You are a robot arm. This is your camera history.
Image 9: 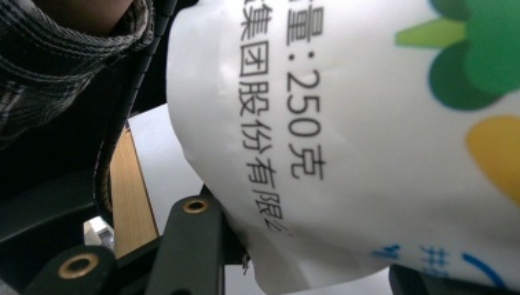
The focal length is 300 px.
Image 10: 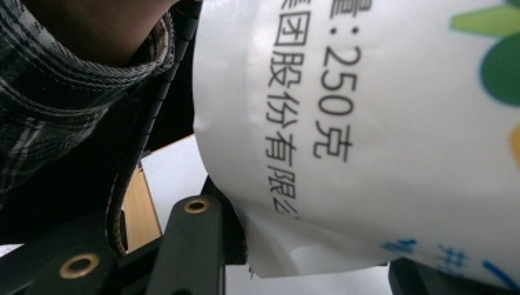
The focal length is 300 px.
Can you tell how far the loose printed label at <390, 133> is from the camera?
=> 4.9 cm
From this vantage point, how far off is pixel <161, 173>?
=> 36.2 cm
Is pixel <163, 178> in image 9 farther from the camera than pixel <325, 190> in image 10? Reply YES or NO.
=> YES
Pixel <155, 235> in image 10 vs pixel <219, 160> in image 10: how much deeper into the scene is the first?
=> 20.6 cm
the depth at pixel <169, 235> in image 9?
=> 7.2 cm
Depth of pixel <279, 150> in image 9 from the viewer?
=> 6.0 cm
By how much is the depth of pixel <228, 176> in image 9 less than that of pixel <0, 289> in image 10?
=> 22.5 cm
